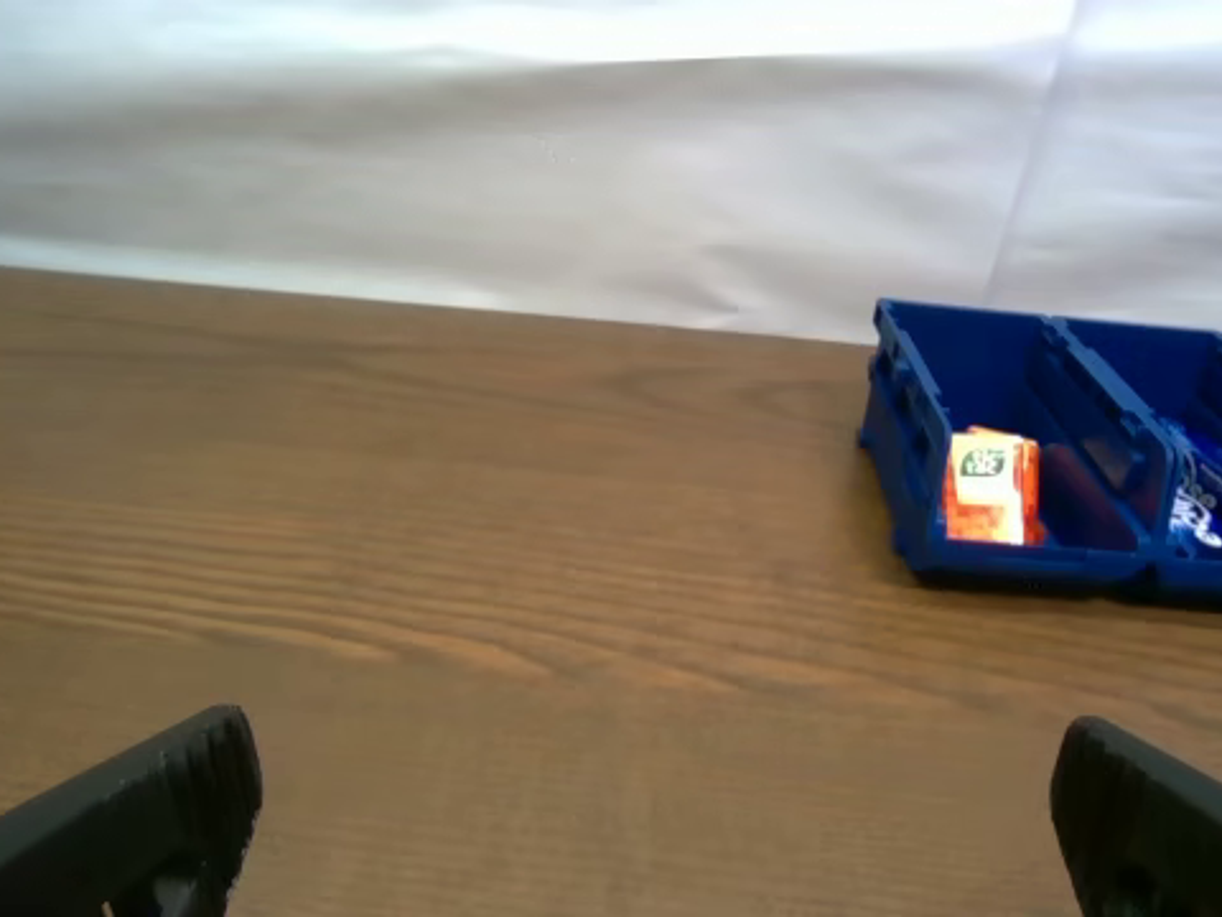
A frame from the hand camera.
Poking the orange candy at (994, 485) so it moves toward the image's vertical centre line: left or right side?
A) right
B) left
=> A
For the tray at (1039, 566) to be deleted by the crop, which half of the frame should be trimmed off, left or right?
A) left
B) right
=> B
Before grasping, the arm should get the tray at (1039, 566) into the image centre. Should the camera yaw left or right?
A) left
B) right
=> B
